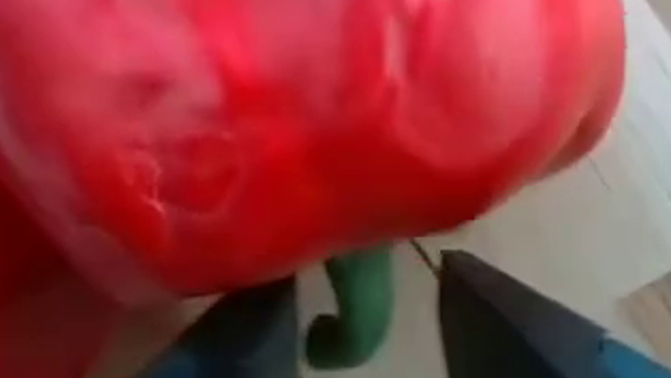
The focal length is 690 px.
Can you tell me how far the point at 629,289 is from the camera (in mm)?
123

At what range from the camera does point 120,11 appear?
0.070 m

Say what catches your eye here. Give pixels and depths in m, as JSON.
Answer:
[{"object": "glossy red pepper", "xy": [263, 13], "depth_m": 0.071}]

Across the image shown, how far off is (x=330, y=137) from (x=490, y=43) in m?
0.019

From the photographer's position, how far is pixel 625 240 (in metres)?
0.123

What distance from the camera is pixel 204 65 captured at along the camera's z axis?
0.071m

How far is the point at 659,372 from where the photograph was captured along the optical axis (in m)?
0.069

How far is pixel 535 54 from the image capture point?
7.4 cm

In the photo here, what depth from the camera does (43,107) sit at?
0.072 m

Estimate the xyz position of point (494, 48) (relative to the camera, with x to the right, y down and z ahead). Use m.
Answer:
(0.016, -0.015, 0.072)

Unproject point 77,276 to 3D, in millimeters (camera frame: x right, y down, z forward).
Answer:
(-35, 12, 95)

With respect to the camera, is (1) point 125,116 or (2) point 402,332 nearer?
(1) point 125,116

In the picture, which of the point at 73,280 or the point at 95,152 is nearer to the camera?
the point at 95,152

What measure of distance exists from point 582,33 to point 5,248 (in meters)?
0.075

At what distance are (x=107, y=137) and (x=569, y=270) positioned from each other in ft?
0.282

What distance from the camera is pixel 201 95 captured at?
7.2 cm

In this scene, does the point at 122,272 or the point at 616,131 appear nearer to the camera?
the point at 122,272

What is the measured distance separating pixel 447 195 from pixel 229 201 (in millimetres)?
24
